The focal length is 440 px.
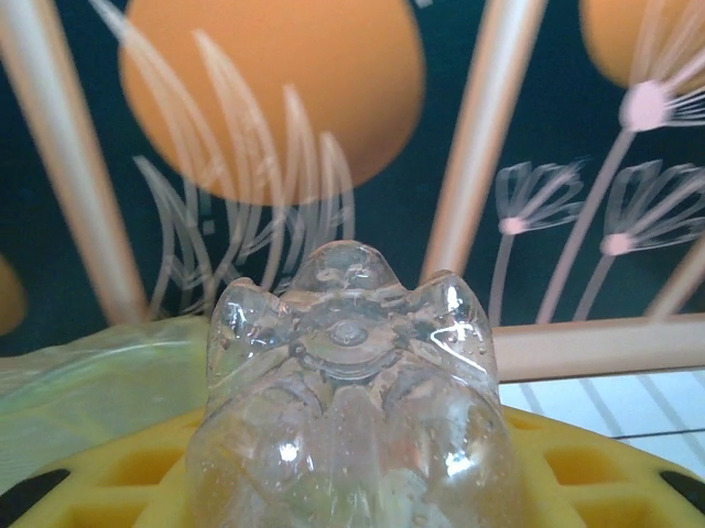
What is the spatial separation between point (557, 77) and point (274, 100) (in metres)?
0.241

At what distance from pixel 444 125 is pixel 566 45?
11.5cm

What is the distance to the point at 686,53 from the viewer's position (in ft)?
1.224

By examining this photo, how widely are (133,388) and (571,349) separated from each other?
1.908 feet

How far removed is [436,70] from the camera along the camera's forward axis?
0.352 meters

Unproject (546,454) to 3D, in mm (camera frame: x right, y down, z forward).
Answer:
(32, 31, 70)

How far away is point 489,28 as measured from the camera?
1.106ft

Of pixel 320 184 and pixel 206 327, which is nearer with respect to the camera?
pixel 206 327

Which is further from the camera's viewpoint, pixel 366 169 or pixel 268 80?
pixel 366 169

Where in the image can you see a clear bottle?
[347, 373]

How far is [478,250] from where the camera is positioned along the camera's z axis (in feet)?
1.598

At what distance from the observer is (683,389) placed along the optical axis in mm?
662

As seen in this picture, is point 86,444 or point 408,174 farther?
point 408,174

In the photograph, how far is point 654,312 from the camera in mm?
613

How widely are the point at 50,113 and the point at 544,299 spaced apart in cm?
55.6

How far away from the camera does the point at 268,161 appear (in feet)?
1.253

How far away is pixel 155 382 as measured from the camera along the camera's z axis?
31.7 cm

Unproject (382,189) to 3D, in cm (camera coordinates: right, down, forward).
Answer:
(3.1, -7.3, 41.7)
